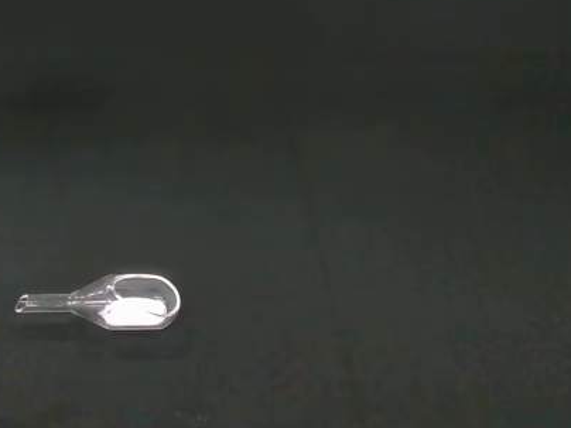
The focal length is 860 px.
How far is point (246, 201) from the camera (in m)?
0.65
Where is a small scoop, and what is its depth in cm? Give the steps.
Position in the image: (119, 301)
Edges: (17, 302), (180, 302)
Size in the image = 180 - 17 = 163 px
Physical size ≈ 10.7 cm
Distance from the camera = focal length × physical size / size in the image = 860 × 10.7 / 163 = 56.5 cm
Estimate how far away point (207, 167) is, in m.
0.67
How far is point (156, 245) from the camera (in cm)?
61.4
